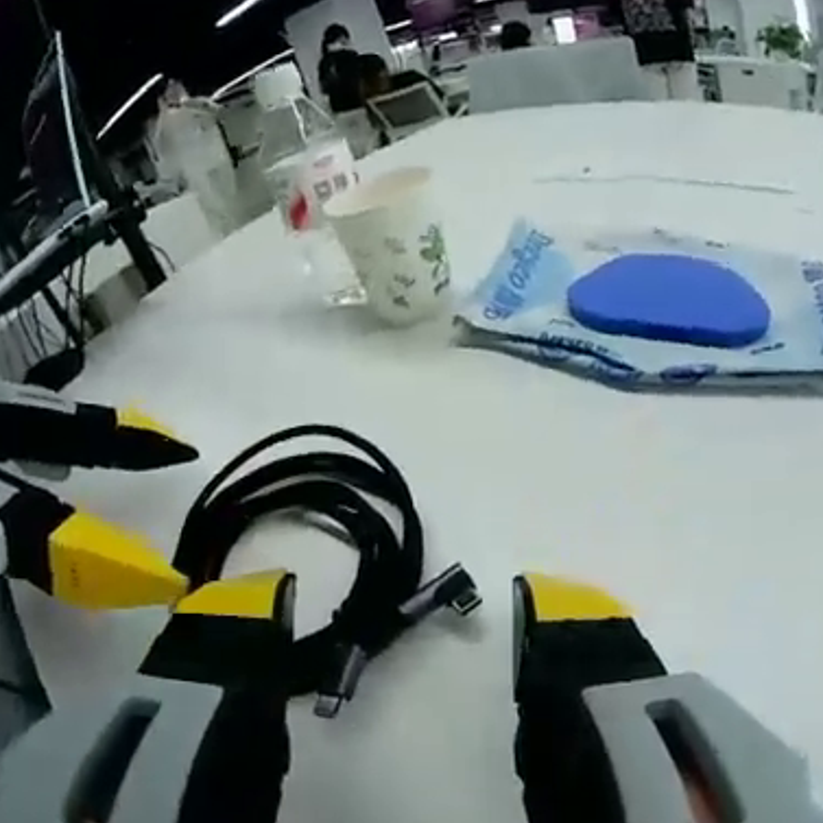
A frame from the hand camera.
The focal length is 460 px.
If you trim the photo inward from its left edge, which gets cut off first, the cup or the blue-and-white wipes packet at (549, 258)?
The cup.
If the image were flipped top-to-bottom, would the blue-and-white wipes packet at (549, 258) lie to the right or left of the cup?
Right.
